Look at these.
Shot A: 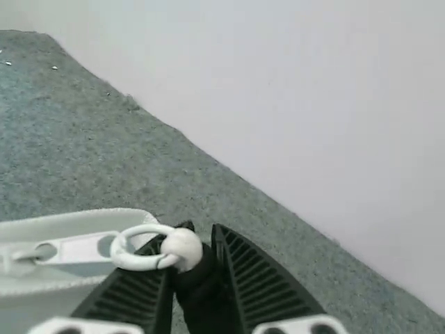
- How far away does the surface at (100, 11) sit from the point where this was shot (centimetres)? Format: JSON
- {"result_cm": 48.6}
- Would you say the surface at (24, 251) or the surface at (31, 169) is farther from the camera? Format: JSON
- {"result": "surface at (31, 169)"}
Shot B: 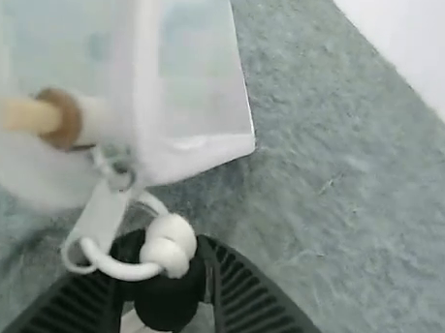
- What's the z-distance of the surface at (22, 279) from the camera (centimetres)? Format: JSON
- {"result_cm": 17.4}
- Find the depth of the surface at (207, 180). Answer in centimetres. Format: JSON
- {"result_cm": 23.8}
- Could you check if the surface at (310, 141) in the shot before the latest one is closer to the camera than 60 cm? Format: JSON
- {"result": true}
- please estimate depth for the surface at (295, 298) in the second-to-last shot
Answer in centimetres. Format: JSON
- {"result_cm": 8.6}
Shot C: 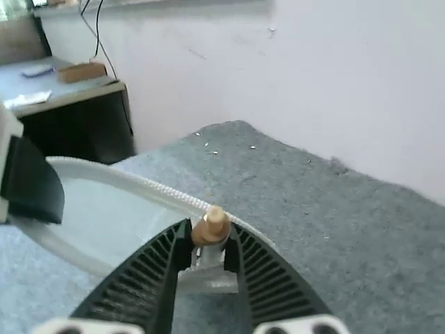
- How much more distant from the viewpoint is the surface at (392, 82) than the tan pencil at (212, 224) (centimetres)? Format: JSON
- {"result_cm": 25.9}
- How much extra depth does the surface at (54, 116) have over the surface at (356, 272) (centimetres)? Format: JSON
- {"result_cm": 73.6}
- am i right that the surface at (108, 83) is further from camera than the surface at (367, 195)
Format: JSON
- {"result": true}
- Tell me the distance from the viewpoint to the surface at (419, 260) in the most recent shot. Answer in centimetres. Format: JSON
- {"result_cm": 29.6}
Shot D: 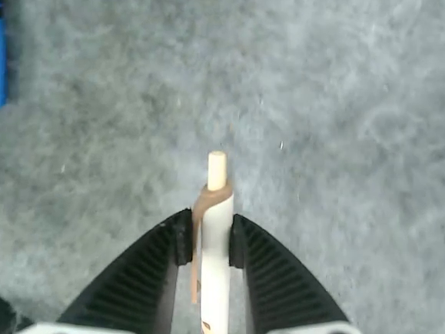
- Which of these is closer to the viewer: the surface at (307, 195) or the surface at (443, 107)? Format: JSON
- {"result": "surface at (443, 107)"}
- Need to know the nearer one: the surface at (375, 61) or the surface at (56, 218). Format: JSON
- {"result": "surface at (375, 61)"}
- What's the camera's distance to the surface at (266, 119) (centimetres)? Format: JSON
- {"result_cm": 16.2}
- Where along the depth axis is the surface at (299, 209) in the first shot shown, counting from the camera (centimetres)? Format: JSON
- {"result_cm": 46.8}
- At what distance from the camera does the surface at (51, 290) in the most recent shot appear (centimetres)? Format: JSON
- {"result_cm": 22.1}
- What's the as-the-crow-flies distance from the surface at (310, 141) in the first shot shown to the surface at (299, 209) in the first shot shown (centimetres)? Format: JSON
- {"result_cm": 11.2}
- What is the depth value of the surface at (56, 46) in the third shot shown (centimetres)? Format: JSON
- {"result_cm": 164.5}
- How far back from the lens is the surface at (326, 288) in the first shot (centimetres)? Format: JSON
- {"result_cm": 38.2}
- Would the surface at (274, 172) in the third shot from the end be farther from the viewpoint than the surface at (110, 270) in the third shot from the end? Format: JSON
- {"result": true}
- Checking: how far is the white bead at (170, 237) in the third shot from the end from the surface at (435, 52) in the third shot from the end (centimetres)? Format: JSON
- {"result_cm": 33.8}
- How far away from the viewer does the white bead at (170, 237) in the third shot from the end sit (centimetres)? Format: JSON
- {"result_cm": 11.8}
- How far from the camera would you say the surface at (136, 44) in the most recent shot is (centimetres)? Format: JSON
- {"result_cm": 14.9}
